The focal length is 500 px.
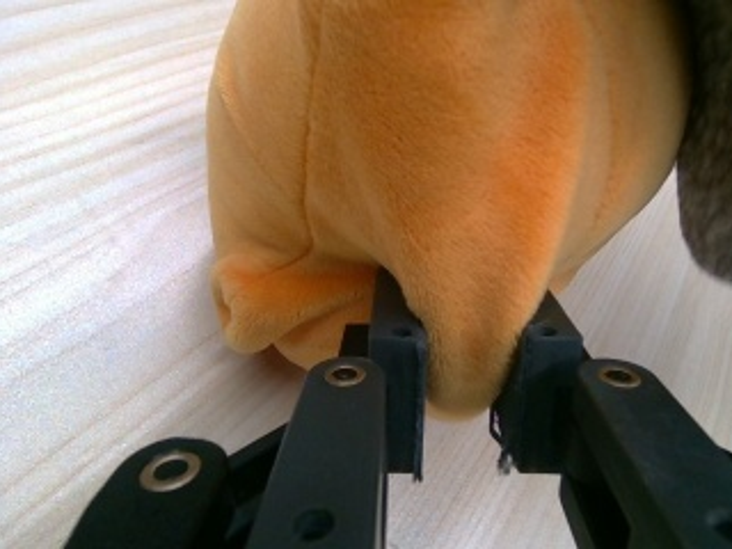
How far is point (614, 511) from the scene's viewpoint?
0.06 meters

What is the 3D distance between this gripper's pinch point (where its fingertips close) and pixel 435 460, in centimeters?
5.9

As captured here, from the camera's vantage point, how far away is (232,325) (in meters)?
0.11

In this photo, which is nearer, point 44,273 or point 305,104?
point 305,104

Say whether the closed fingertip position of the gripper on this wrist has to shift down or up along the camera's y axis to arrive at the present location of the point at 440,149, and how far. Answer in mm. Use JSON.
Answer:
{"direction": "up", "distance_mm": 27}

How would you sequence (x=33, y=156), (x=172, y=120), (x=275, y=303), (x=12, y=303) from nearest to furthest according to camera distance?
(x=275, y=303), (x=12, y=303), (x=33, y=156), (x=172, y=120)

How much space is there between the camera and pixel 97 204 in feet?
0.50

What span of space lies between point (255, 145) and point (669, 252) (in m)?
0.25

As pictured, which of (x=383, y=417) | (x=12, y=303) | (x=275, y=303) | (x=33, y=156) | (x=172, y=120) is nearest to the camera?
(x=383, y=417)

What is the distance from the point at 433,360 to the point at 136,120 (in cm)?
14.4

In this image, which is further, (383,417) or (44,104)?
(44,104)

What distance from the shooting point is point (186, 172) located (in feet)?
0.56

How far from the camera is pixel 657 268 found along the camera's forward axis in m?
0.24

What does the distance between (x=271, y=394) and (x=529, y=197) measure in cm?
9.5

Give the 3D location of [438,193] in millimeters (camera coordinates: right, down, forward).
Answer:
(11, -12, 72)

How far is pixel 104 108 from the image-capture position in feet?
0.56

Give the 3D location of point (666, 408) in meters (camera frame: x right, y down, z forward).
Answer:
(0.039, 0.017, 0.061)

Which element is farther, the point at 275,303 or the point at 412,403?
the point at 275,303

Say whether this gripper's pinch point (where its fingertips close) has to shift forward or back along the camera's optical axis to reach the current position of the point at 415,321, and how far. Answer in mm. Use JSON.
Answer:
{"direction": "back", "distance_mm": 30}

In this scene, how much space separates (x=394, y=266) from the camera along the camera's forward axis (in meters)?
0.08

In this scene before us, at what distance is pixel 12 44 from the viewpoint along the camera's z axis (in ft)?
0.56

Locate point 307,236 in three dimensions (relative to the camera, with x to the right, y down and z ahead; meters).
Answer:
(-0.011, -0.007, 0.095)

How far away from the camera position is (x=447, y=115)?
0.261ft

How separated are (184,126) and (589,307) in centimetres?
17.5

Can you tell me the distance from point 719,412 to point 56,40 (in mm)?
297

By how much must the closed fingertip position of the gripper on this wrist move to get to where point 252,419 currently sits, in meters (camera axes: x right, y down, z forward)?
(-0.050, 0.032, 0.022)

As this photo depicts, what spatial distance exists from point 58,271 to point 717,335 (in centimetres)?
27.3
